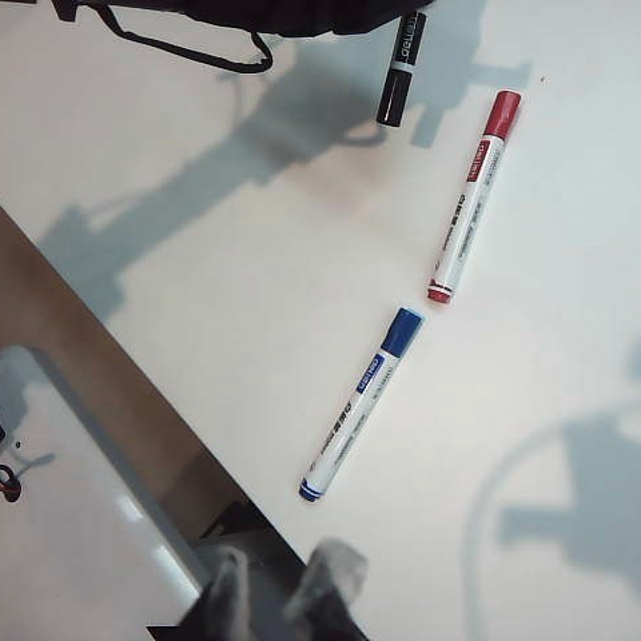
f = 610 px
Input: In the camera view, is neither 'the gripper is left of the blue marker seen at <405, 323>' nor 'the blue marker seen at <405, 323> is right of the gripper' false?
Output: yes
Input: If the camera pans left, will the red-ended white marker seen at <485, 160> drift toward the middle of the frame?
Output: no
